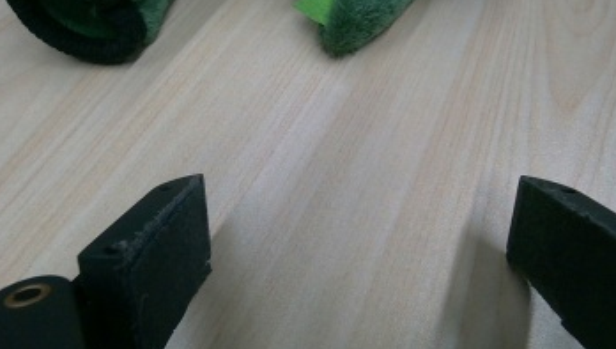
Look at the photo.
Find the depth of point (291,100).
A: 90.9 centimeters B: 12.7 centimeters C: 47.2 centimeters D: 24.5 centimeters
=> B
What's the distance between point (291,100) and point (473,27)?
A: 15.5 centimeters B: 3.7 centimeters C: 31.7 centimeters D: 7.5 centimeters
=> D
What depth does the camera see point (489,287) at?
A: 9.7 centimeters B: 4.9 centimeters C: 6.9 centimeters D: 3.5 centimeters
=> A
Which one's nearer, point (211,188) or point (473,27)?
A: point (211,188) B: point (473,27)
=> A
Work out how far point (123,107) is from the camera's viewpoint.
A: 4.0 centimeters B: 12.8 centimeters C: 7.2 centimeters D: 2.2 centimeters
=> B
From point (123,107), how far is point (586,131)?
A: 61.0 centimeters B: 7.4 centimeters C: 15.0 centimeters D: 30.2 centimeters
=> C
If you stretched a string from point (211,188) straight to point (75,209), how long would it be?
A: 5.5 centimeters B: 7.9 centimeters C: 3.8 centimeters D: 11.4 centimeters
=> C
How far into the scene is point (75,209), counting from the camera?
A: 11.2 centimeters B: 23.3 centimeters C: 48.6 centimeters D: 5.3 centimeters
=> A
